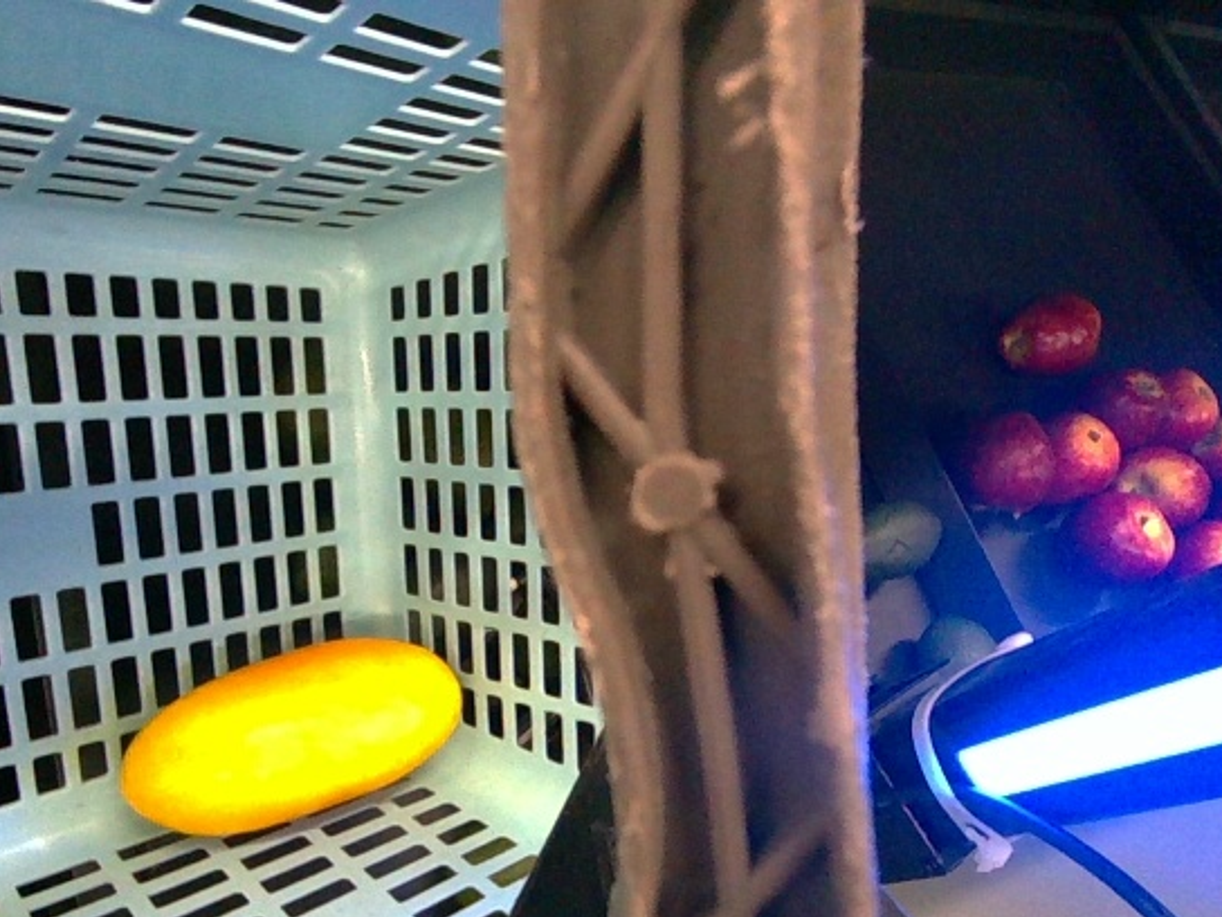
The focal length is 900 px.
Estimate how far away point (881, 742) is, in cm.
32.0
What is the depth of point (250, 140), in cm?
22.6
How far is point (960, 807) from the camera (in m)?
0.30
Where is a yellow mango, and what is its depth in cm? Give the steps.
Location: (311, 729)
Endpoints: (123, 793), (454, 678)
Span in pixels = √((454 − 123)² + (793 − 678)²) = 350 px
True span ≈ 11.7 cm
Depth = focal length × true span ÷ span in pixels = 900 × 11.7 ÷ 350 = 30.1 cm
